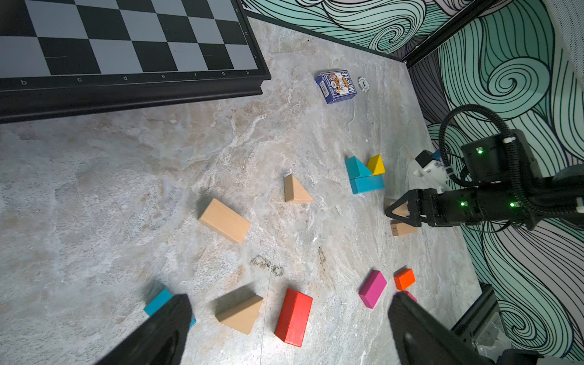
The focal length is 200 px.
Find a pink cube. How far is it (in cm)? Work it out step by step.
Position in the image: (372, 290)
Edge pixels: (364, 304), (381, 274)
Apparent size = √((381 − 364)² + (304 − 274)²) = 34 px
Actual size ≈ 6.1 cm
Depth = focal length × actual size / apparent size = 200 × 6.1 / 34 = 35.9 cm
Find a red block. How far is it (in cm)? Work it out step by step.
Position in the image: (293, 321)
Edge pixels: (280, 314), (307, 321)
Apparent size = √((307 − 280)² + (321 − 314)²) = 28 px
Actual size ≈ 3.8 cm
Depth = focal length × actual size / apparent size = 200 × 3.8 / 28 = 27.1 cm
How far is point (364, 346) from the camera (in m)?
0.352
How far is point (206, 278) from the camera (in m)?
0.261
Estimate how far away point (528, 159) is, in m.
0.280
